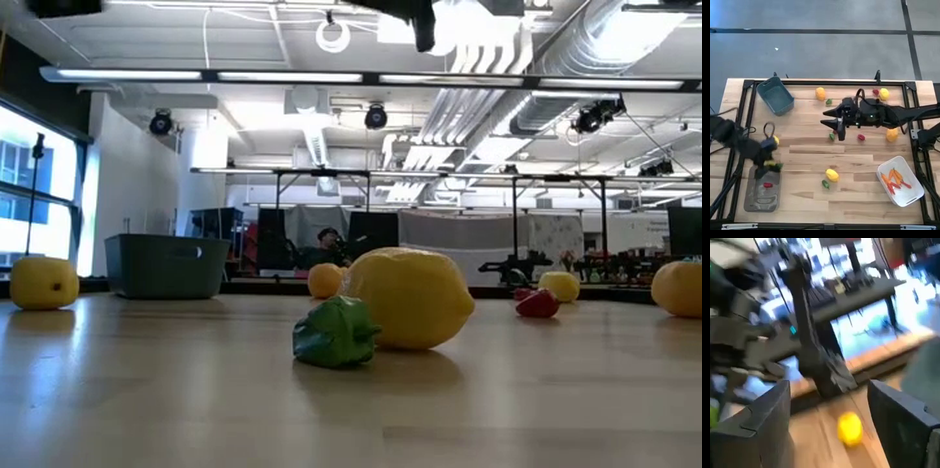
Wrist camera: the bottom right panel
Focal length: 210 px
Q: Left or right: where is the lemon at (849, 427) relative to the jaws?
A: right
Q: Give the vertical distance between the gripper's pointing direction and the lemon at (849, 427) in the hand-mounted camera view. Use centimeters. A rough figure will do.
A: down by 25 centimetres
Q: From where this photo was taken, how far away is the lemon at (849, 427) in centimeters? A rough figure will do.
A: 45 centimetres
